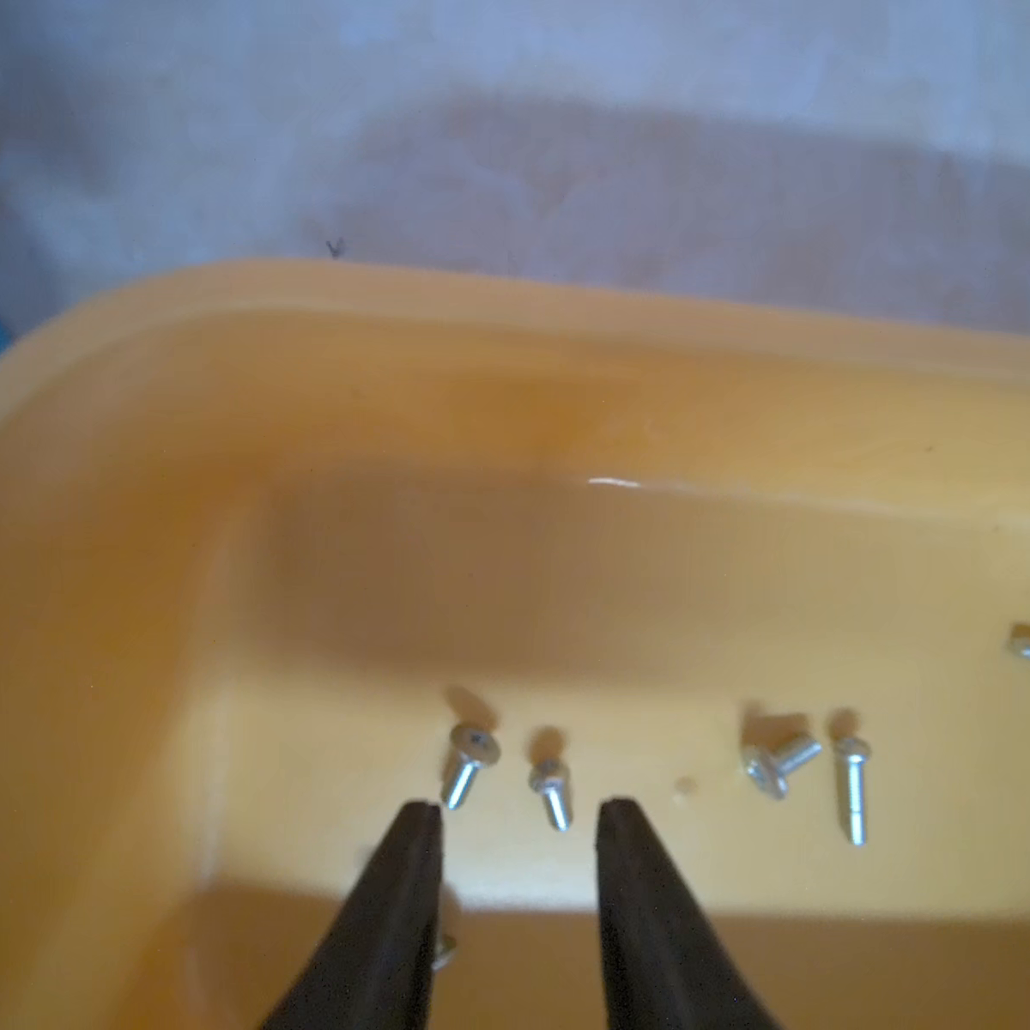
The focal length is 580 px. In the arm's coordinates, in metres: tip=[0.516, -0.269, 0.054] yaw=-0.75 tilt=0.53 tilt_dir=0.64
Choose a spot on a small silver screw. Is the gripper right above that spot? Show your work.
Small silver screw: pixel (546, 781)
Where the gripper would land: (497, 759)
Offset right in the picture ~ 0.011 m
Offset up in the picture ~ -0.005 m
Picture right, in the arm's axes = (cos(yaw), sin(yaw)) = (cos(-0.75), sin(-0.75)) = (0.732, -0.682)
Picture up, in the arm's axes = (-sin(yaw), cos(yaw)) = (0.682, 0.732)
Move = offset right * picture right + offset up * picture up = 0.011 * (0.732, -0.682) + (-0.005) * (0.682, 0.732) = (0.005, -0.011) m
Target = tip + move = (0.516, -0.269) + (0.005, -0.011) = (0.521, -0.280) m
Length of the move = sqrt(0.005**2 + (-0.011)**2) = 0.012 m
Lined up (within 0.02 m)? 0.012 < 0.02, so yes
